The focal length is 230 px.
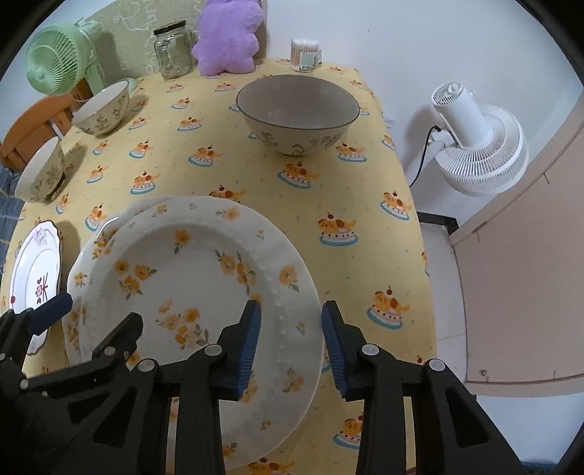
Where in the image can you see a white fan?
(478, 145)

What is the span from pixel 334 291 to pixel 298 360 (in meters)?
0.088

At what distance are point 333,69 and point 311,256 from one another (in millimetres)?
445

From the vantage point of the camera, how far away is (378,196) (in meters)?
0.234

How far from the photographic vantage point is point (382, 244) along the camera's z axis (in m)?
0.210

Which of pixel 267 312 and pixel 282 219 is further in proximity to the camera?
pixel 282 219

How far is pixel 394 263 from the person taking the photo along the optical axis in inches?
8.00

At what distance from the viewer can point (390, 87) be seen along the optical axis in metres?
0.436

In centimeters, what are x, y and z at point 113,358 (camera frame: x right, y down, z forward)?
(-8.9, 5.5, 7.7)

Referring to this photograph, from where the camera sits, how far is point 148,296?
14.5 centimetres

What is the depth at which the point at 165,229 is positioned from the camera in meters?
0.152

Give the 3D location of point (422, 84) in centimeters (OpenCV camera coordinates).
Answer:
(35.6, -44.7, 40.3)

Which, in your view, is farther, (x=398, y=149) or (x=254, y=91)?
(x=398, y=149)

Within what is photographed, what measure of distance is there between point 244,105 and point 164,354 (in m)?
0.240

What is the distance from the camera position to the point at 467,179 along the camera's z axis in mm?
369

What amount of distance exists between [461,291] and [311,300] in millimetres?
1255

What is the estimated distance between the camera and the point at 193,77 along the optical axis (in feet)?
1.111

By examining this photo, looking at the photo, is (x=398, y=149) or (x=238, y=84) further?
(x=398, y=149)
